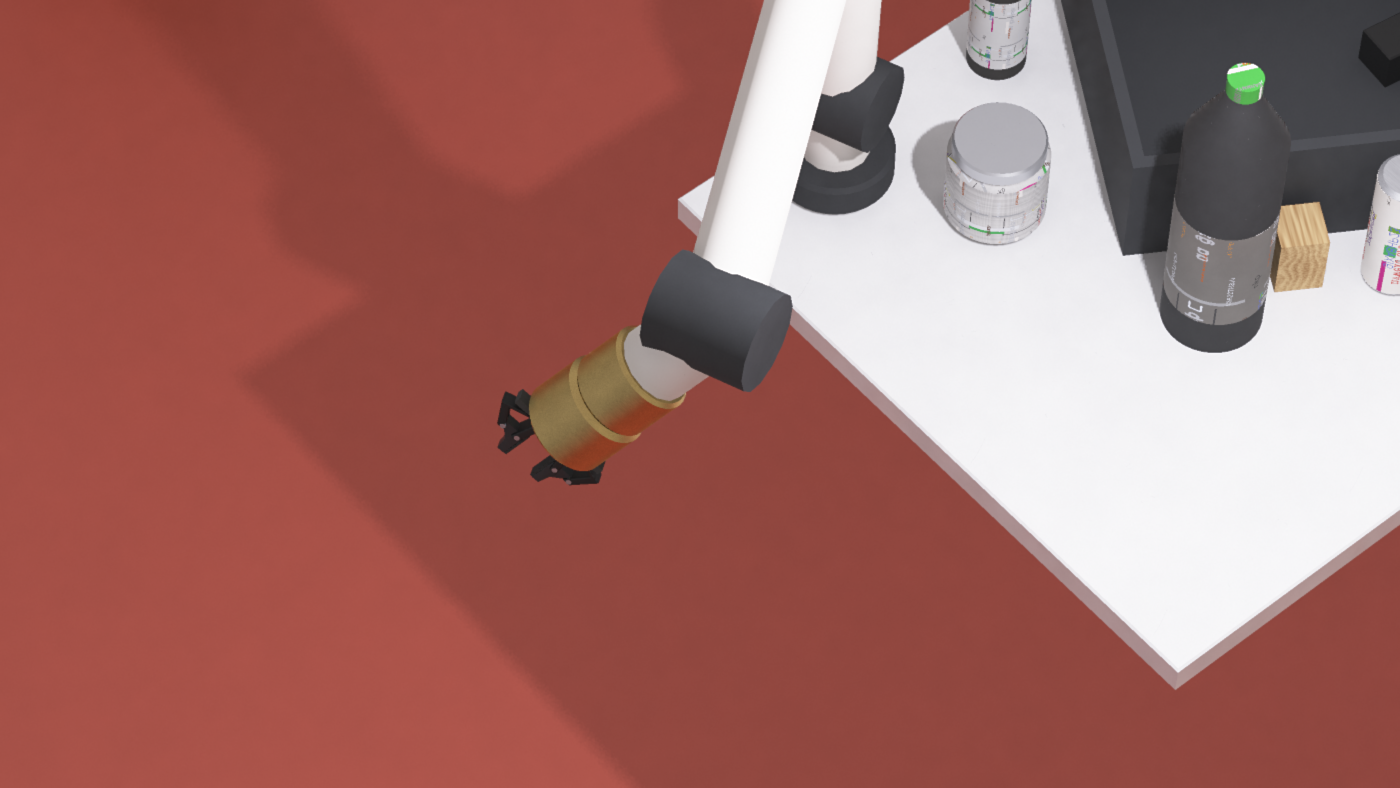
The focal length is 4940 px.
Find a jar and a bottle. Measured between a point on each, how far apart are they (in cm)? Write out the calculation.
Jar: at (997, 173), depth ≈ 416.9 cm
Bottle: at (1225, 217), depth ≈ 402.9 cm
Difference across the image ≈ 18.2 cm
Depth difference = 416.9 - 402.9 = 14.0 cm
Straight-line distance = √(difference across the image² + depth difference²) = √(18.2² + 14.0²) = 23.0 cm
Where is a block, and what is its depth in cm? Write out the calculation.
Location: (1300, 248)
Edges: (1295, 289), (1309, 203)
Span in pixels = √((1309 - 1295)² + (289 - 203)²) = 87 px
Physical span ≈ 7.5 cm
Depth = focal length · physical span / span in pixels = 4940 · 7.5 / 87 = 425.9 cm
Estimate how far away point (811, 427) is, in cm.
517.1
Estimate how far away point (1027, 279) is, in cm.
422.3
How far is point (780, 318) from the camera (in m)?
3.700
